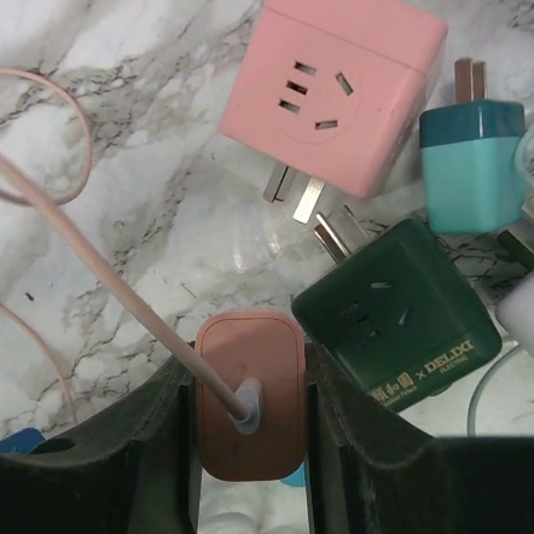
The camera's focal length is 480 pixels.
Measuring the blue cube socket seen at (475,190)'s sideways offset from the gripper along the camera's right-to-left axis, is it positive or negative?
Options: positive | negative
negative
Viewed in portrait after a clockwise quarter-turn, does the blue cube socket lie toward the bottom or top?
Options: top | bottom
bottom
